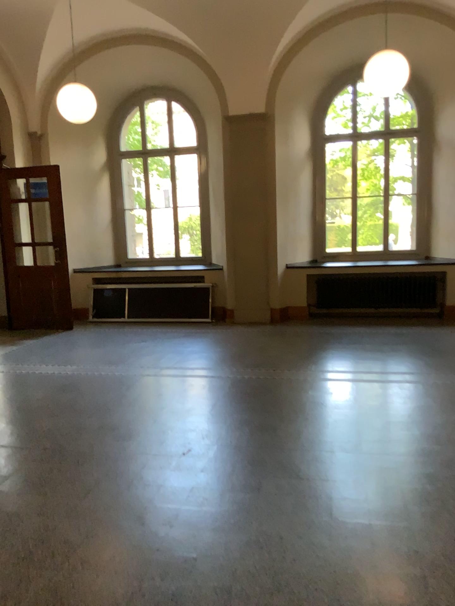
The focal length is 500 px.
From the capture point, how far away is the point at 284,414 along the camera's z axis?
4.07m

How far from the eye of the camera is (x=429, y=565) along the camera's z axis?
7.25ft

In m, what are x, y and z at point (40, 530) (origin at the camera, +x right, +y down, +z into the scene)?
(-0.96, 1.20, 2.58)

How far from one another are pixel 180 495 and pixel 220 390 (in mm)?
1876

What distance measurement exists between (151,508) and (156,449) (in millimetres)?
764

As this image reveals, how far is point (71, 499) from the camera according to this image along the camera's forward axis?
287 centimetres

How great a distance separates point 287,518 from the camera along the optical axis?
2.60 m

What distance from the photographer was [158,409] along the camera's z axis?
428cm

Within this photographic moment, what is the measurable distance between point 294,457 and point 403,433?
2.93 ft

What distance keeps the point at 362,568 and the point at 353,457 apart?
3.63 ft

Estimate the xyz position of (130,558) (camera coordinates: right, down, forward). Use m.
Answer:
(-0.44, 1.21, 2.32)

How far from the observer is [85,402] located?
4.51 m

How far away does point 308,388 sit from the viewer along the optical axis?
4.68 metres

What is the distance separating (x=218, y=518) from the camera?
8.62 feet

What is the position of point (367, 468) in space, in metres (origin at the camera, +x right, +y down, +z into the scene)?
(0.87, 1.07, 3.11)

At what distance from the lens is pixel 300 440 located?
3.56 metres
